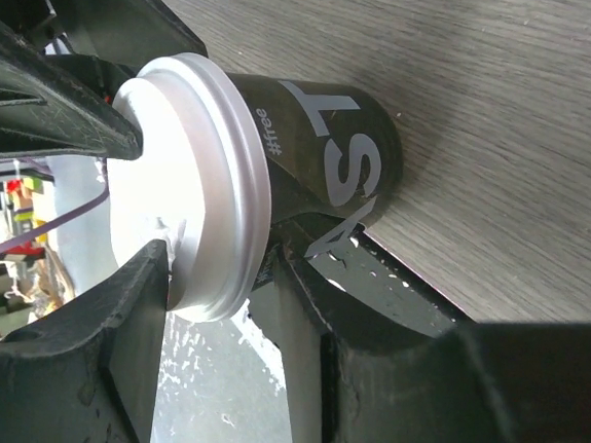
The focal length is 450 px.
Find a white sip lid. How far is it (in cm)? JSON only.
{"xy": [189, 191], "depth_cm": 12.7}
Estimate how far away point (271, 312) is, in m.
0.280
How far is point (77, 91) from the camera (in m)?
0.145
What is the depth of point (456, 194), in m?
0.167
